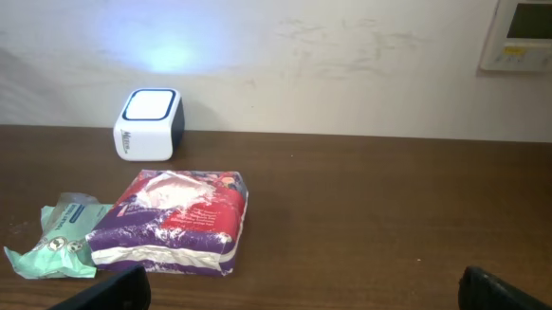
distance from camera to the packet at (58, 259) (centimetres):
27.4
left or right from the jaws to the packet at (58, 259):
left
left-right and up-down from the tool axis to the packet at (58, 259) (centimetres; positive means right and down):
[-21.9, 11.6]
